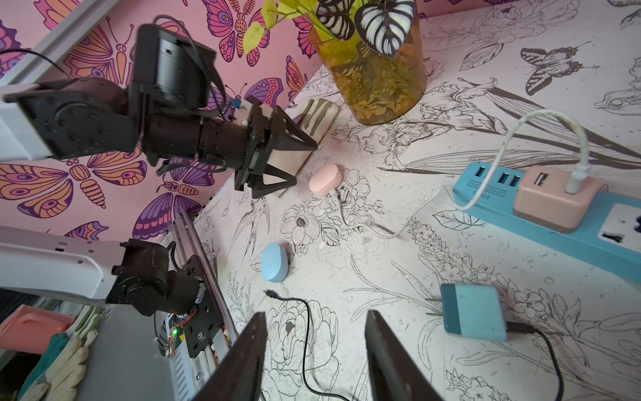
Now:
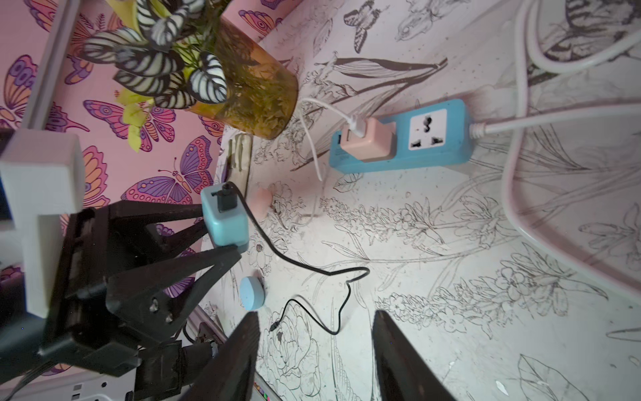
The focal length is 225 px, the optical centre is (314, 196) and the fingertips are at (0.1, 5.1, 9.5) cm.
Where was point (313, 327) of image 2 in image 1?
[341, 346]
